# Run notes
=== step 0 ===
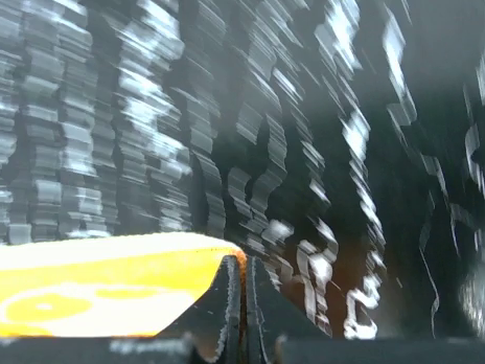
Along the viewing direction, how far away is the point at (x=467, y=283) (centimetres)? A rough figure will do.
28
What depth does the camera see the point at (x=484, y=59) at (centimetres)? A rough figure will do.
30
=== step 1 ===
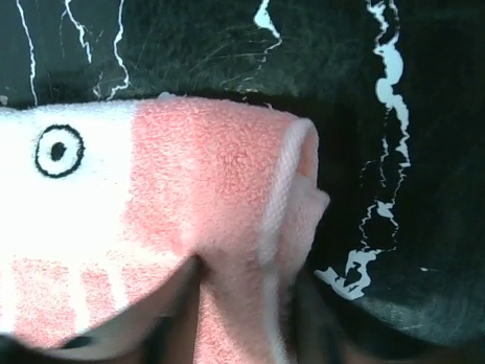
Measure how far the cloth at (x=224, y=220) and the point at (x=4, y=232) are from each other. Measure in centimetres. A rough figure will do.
10
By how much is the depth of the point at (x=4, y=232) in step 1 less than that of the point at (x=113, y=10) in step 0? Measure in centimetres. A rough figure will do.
32
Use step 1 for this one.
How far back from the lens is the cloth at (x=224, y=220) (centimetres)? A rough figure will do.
12
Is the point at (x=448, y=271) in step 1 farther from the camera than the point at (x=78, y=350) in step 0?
yes
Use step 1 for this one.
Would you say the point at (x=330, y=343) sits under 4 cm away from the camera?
no
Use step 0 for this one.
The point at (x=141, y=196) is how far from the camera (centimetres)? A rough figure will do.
43
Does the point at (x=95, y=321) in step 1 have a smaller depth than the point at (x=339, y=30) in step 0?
yes
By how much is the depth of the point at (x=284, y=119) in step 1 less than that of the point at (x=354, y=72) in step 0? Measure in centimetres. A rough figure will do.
22
